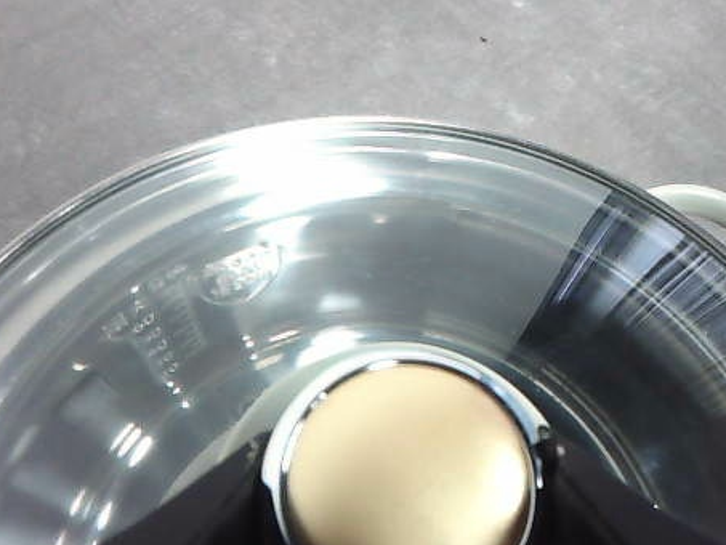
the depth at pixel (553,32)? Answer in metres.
0.442
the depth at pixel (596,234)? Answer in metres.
0.197
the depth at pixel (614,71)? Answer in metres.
0.429
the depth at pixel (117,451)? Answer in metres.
0.200
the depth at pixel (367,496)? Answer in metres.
0.103
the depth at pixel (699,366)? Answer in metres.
0.192
